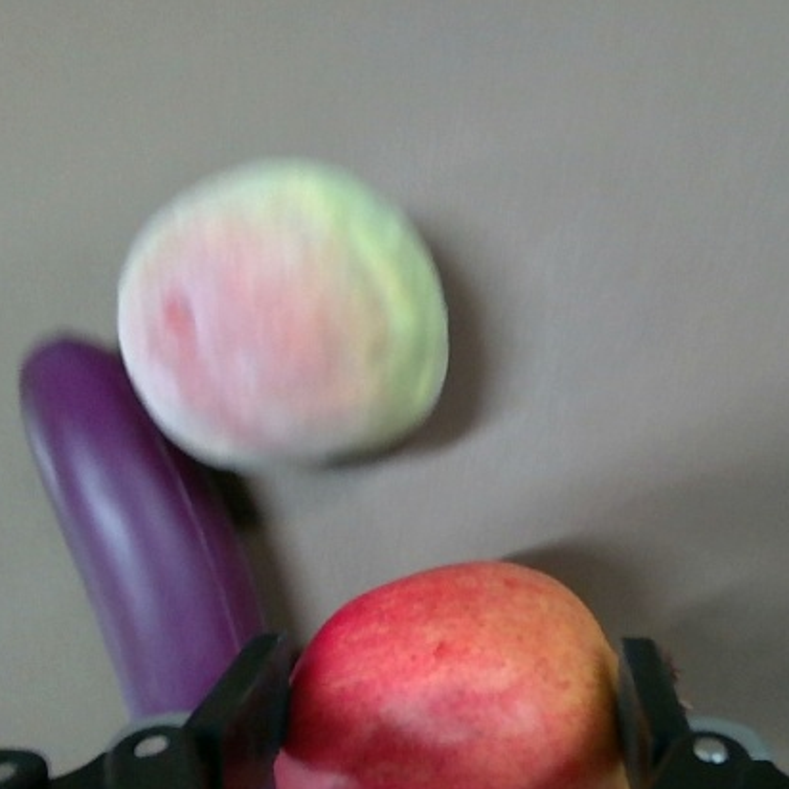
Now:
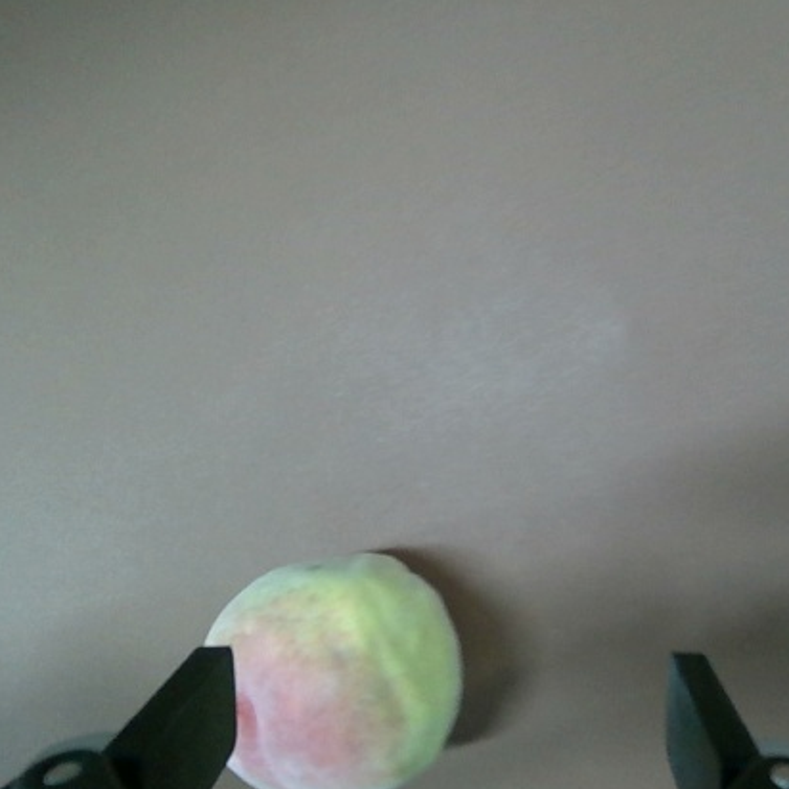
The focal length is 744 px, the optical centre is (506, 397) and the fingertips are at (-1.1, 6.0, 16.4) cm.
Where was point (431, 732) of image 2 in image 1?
[419, 353]
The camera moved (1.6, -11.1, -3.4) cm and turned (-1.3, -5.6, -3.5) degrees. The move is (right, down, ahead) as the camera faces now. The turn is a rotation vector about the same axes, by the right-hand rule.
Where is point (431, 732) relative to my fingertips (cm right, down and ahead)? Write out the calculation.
Match in image 1: (419, 353)
Lens distortion: small
Without the rotation = (419, 353) rotated by (1.3, 5.6, 3.5) degrees = (495, 333)
Disparity in y = 333 - 732 = -399 px
Pixels from centre = 333 - 397 = -64 px
Depth = (focal length * move down - pixels from centre * move ahead) / disparity = (744 * (-11.1) - (-64) * (-3.4)) / (-399) = (-8258.4 - 217.6) / (-399) = -8476 / (-399) = 21.2 cm
Right of the camera = (x - centre x) * depth / focal length = (431 - 506) * 21.2 / 744 = -2.1 cm
Down from the camera = (y - centre y) * depth / focal length = (732 - 397) * 21.2 / 744 = 9.5 cm
From the fingertips = (right, down, depth) - fingertips = (-2.1, 9.5, 21.2) - (-1.1, 6.0, 16.4) = (-1.0, 3.5, 4.8) cm
Between the fingers? no
